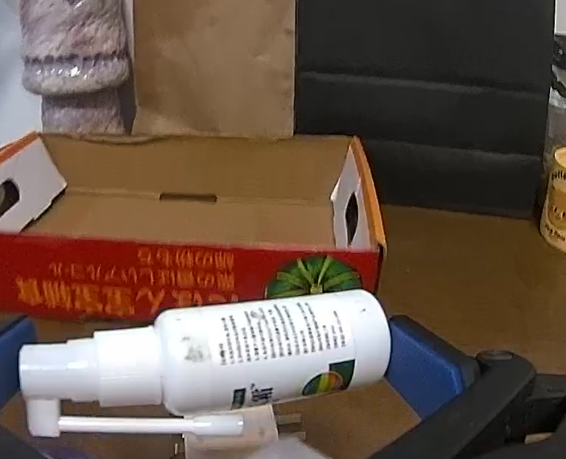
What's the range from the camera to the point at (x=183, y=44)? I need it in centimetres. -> 60.1 cm
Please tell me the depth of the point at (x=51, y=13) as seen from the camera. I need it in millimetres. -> 548 mm
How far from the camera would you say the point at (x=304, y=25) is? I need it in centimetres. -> 51.9 cm
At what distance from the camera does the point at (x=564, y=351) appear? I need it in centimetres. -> 34.6 cm
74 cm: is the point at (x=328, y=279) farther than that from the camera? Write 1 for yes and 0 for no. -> 0
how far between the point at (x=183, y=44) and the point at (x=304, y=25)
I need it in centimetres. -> 15.8 cm
